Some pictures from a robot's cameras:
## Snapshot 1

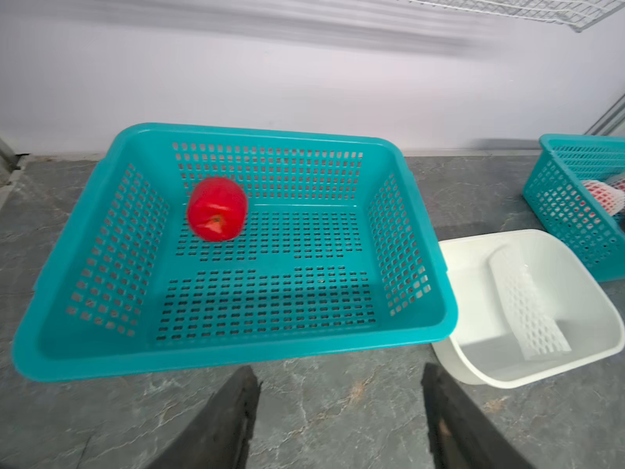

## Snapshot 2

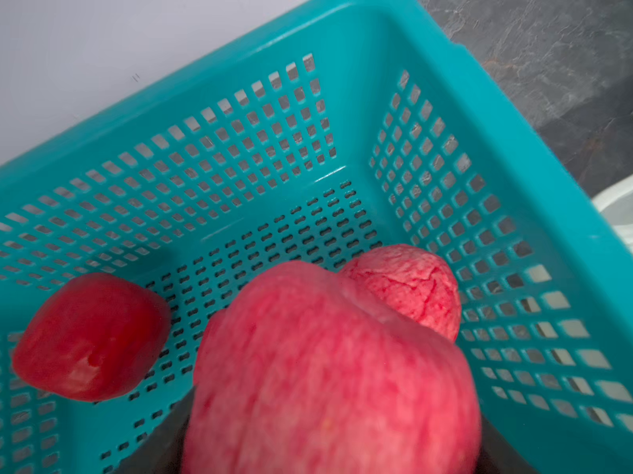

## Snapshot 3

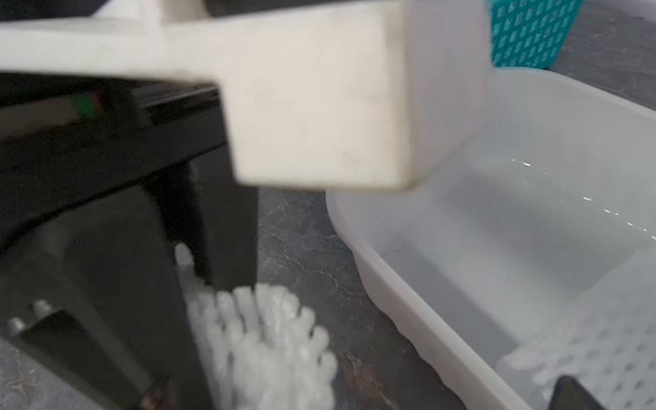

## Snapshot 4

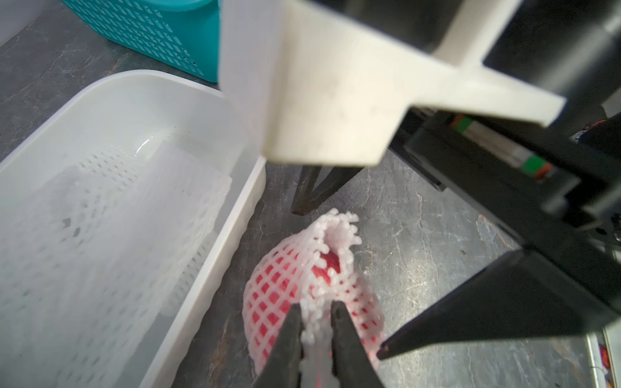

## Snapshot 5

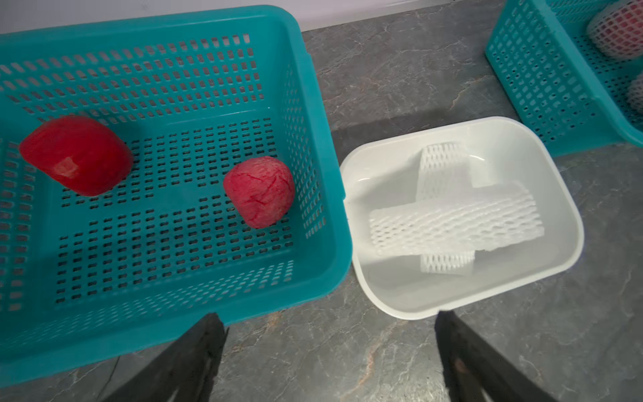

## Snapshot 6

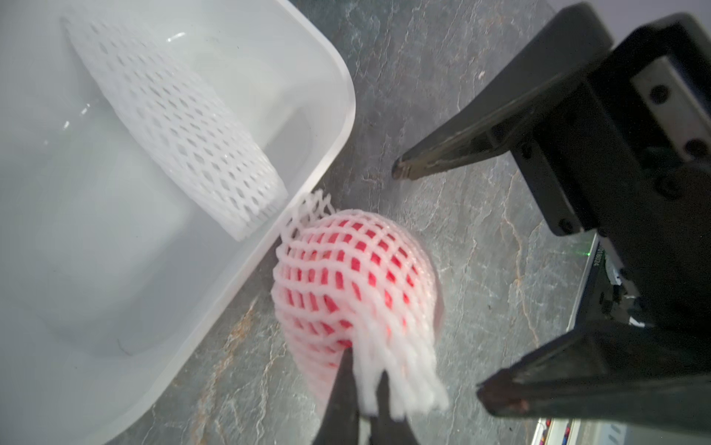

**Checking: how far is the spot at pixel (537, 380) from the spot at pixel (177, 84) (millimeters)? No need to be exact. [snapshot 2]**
222

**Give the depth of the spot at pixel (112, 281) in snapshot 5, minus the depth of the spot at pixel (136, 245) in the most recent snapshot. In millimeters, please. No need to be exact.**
77

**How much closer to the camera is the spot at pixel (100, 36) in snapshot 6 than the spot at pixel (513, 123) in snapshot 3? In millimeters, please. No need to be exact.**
132

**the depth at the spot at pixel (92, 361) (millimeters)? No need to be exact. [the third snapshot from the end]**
158

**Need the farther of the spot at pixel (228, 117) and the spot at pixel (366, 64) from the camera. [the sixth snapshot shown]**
spot at pixel (366, 64)

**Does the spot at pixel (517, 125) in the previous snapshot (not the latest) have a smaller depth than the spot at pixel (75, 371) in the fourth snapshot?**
no

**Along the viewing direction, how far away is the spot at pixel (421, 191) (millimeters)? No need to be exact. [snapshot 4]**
235

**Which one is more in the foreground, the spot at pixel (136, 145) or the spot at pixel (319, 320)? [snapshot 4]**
spot at pixel (319, 320)

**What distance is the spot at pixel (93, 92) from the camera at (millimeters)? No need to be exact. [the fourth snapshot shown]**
177

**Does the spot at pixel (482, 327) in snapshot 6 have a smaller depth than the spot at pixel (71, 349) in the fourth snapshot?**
no

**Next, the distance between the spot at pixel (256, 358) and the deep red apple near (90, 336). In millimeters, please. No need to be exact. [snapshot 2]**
149

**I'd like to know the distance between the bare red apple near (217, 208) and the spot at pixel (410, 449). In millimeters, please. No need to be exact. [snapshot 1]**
326

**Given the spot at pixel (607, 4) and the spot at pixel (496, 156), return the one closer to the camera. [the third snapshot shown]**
spot at pixel (496, 156)

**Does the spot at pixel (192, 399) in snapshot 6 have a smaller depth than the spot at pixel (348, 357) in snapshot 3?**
yes

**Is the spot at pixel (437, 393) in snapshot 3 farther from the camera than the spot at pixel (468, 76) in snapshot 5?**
no

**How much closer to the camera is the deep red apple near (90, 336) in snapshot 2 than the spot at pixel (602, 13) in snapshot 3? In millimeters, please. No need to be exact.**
259

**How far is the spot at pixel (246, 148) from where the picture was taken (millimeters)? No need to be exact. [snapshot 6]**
160

